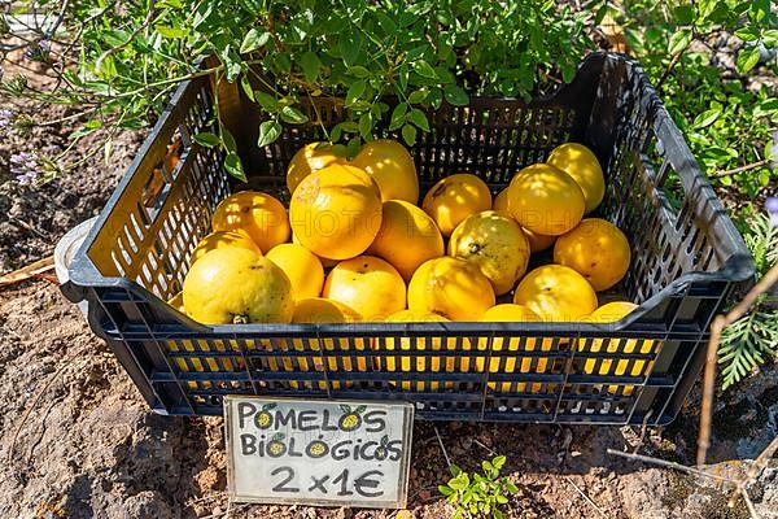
**Question:** whats closer to the camera the yellow citrus fruit at (237,289) or the pile of yellow grapefruit
**Answer:** yellow citrus fruit

**Question:** What is the length of the yellow citrus fruit at (237,289) at its widest or tallest, whichever is longer in cm? Digits only.
**Answer:** 8.7

**Question:** In actual size, not how it looks in the picture, is the handwritten price sign at (318,452) or the black plastic crate bigger?
**Answer:** black plastic crate

**Question:** Distance, the pile of yellow grapefruit at (409,248) to the black plastic crate at (468,354) in cm? Digits only.
**Answer:** 16.8

